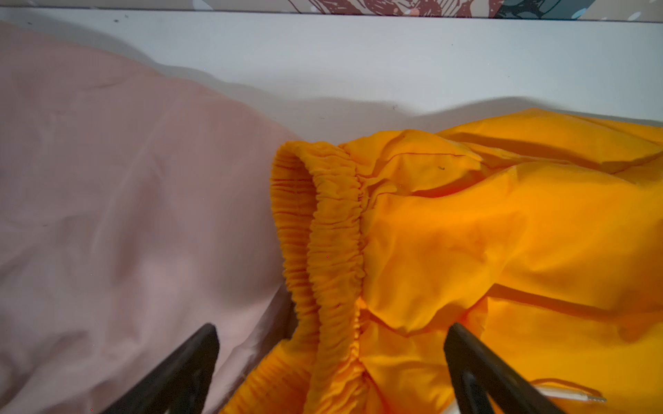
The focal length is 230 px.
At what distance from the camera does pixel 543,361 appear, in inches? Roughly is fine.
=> 6 in
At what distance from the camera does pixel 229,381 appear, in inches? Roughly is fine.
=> 6 in
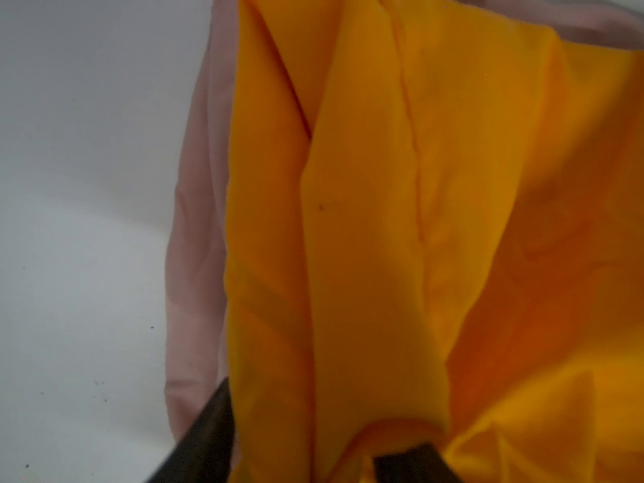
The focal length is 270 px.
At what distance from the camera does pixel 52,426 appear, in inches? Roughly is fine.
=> 6 in
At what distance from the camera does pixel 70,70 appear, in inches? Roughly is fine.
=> 4 in
